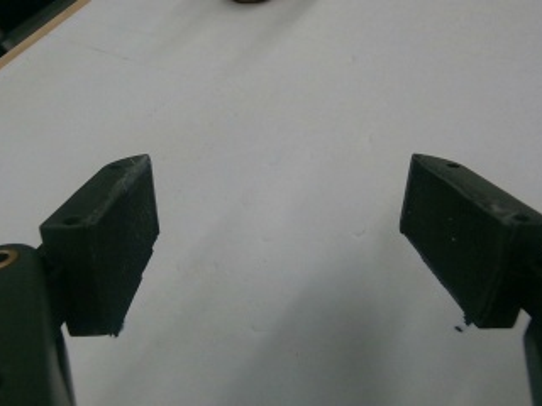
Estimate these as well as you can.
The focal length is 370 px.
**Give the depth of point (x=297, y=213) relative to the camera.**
Roughly 0.15 meters from the viewpoint.

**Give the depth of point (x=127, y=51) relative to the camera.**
Roughly 0.29 meters from the viewpoint.

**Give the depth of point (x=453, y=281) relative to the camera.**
Roughly 0.09 meters from the viewpoint.

